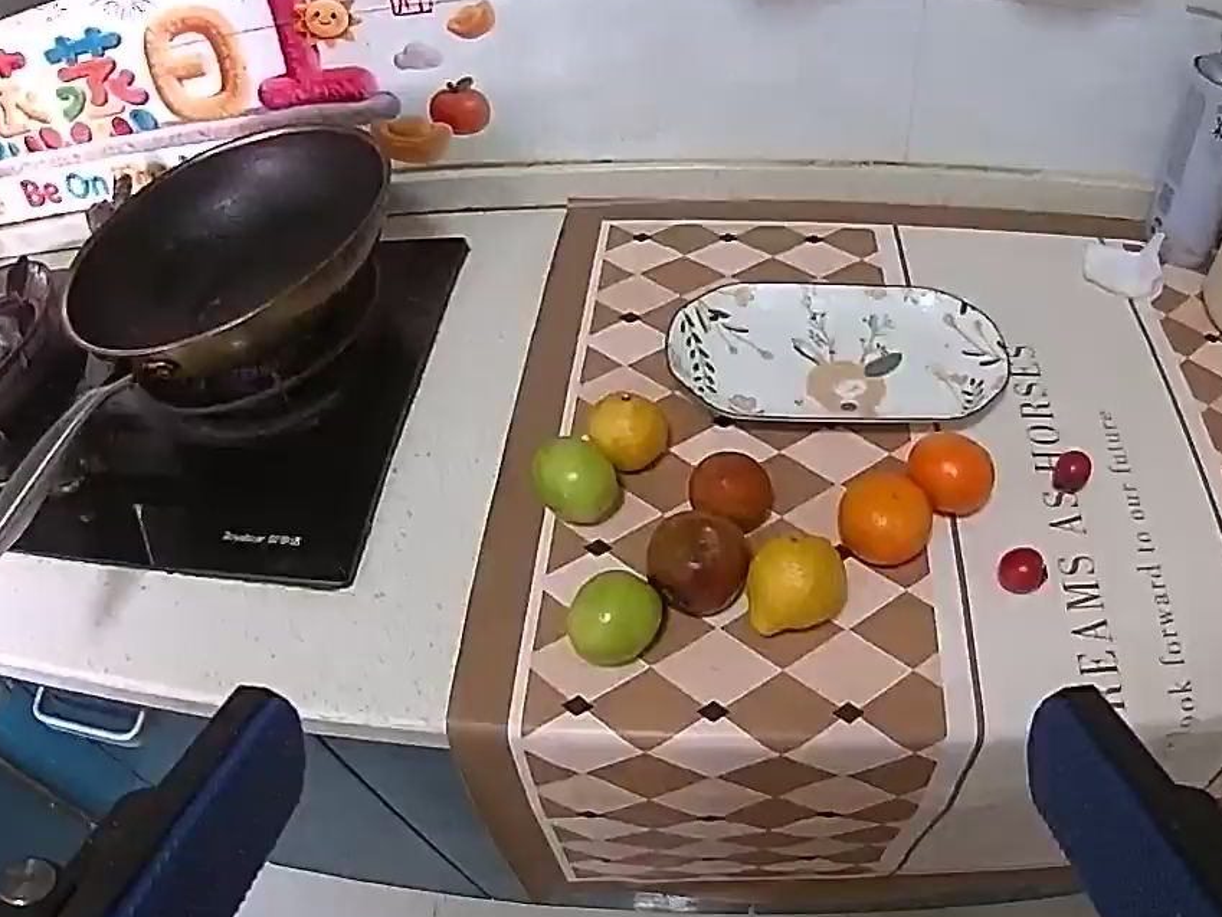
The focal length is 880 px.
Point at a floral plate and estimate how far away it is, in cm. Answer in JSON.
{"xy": [747, 349], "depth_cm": 71.4}
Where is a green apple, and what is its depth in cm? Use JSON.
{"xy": [580, 485], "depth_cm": 58.4}
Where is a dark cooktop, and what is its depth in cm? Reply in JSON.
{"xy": [284, 504], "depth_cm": 63.0}
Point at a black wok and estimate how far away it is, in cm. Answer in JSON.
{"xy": [228, 251], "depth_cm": 74.2}
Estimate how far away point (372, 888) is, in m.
1.138
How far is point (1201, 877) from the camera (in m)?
0.068
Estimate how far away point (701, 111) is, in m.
0.810
